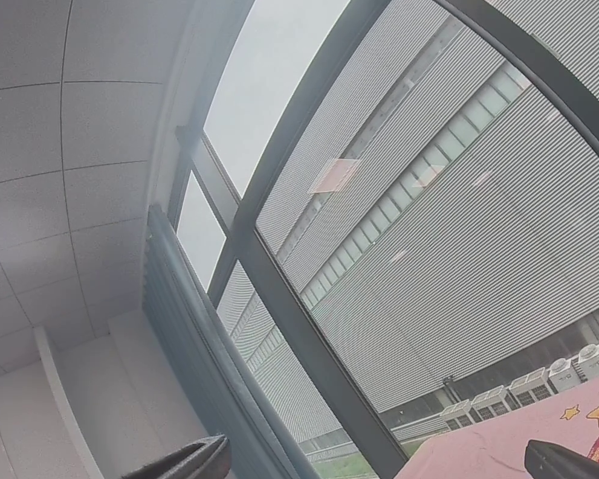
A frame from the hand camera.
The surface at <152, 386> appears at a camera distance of 3.09 metres.
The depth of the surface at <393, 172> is 1.08 metres.
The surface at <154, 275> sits 2.73 metres from the camera.
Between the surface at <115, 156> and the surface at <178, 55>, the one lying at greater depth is the surface at <115, 156>.
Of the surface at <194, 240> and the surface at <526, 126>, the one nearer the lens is the surface at <526, 126>.
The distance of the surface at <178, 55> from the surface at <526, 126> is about 1.82 metres.
